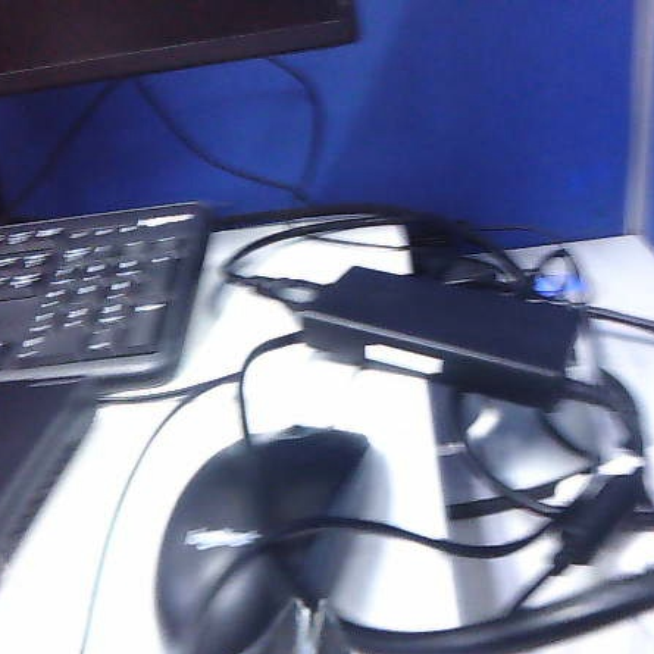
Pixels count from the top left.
Measured along the approach axis, the fingertips are short of the power adapter @ column 444, row 335 by 20.1 centimeters.
Measured sideways from the fingers, the position of the power adapter @ column 444, row 335 is 3.8 centimeters right.
